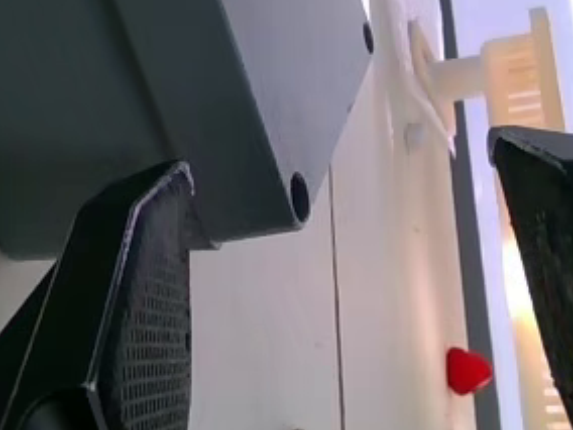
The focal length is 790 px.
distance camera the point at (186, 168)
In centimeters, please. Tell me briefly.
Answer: Looks like 11.3 centimetres.
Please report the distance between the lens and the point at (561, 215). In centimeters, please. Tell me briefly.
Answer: Its depth is about 8.0 centimetres.
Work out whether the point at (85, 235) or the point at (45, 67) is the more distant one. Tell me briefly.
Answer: I'd go with the point at (45, 67).
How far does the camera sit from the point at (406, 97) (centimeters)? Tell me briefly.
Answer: The depth is 57.5 centimetres.
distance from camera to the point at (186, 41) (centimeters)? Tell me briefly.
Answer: Roughly 10.6 centimetres from the viewpoint.
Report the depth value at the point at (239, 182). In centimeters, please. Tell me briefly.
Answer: Maybe 11.6 centimetres.
